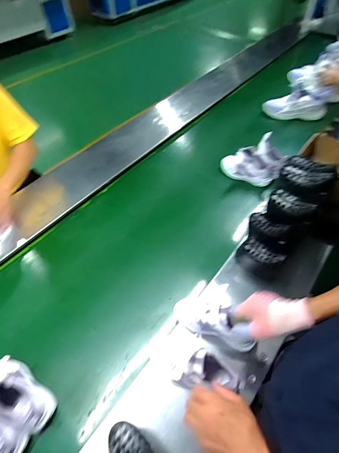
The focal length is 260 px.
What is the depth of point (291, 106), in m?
1.24
